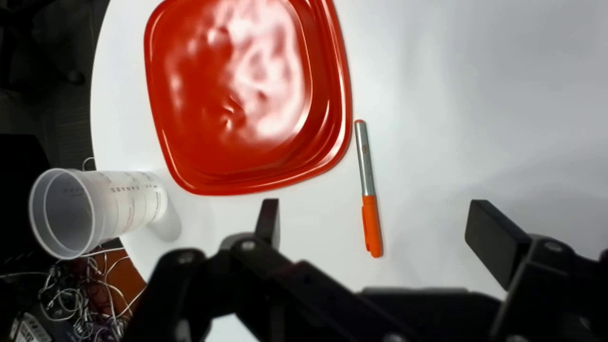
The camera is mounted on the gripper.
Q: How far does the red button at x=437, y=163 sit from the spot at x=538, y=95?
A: There isn't a red button in this view.
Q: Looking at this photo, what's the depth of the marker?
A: 0.345 m or so.
